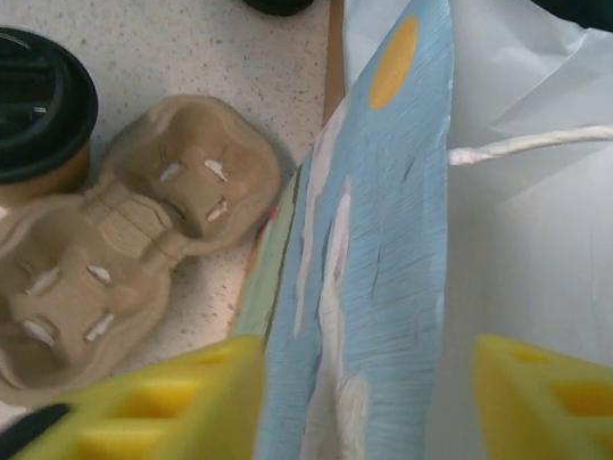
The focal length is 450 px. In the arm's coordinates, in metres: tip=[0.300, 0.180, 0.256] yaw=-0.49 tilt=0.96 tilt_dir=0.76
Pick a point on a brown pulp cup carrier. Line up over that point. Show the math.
Brown pulp cup carrier: at (189, 178)
Going straight down, the gripper lands at: (214, 384)
Gap right in the picture ~ -0.038 m
Gap up in the picture ~ 0.145 m
Picture right, in the arm's axes = (cos(yaw), sin(yaw)) = (cos(-0.49), sin(-0.49)) = (0.882, -0.471)
Picture up, in the arm's axes = (-sin(yaw), cos(yaw)) = (0.471, 0.882)
Move = gap right * picture right + gap up * picture up = -0.038 * (0.882, -0.471) + 0.145 * (0.471, 0.882) = (0.035, 0.146) m
Target = tip + move = (0.300, 0.180) + (0.035, 0.146) = (0.335, 0.326) m
Distance to move = sqrt(0.035**2 + 0.146**2) = 0.150 m
Lined up before the move (within 0.02 m)? 0.150 >= 0.02, so no
